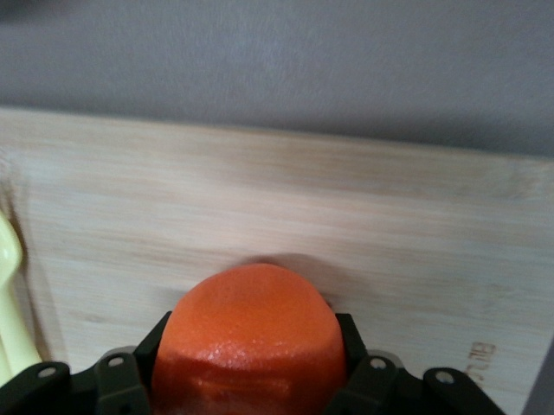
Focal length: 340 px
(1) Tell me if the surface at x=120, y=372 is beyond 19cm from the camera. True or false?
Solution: False.
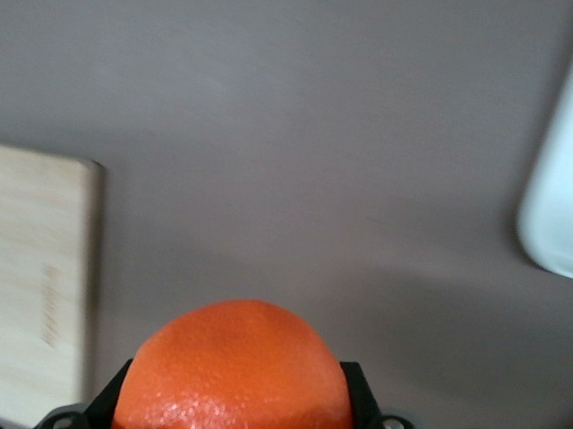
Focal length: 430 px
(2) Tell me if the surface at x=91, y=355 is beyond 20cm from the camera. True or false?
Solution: True.
